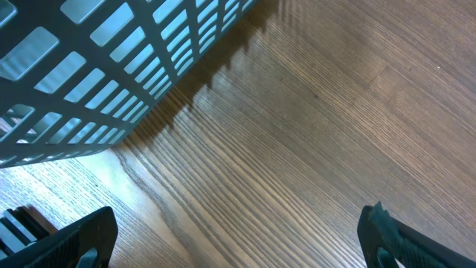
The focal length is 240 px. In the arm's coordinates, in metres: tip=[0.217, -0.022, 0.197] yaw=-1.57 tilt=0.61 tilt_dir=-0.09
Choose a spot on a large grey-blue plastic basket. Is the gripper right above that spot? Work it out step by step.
Large grey-blue plastic basket: pixel (97, 54)
Where the gripper would land: (227, 186)
Offset right in the image ≈ -0.076 m
Offset up in the image ≈ 0.082 m
Image right, in the arm's axes = (cos(yaw), sin(yaw)) = (cos(-1.57), sin(-1.57)) = (0.001, -1.000)
Image up, in the arm's axes = (-sin(yaw), cos(yaw)) = (1.000, 0.001)
Move = offset right · image right + offset up · image up = -0.076 · (0.001, -1.000) + 0.082 · (1.000, 0.001) = (0.082, 0.076) m
New position = tip + move = (0.217, -0.022) + (0.082, 0.076) = (0.299, 0.054) m
Distance to move = √(0.082² + 0.076²) = 0.112 m
Lined up (within 0.02 m)? 0.112 ≥ 0.02, so no
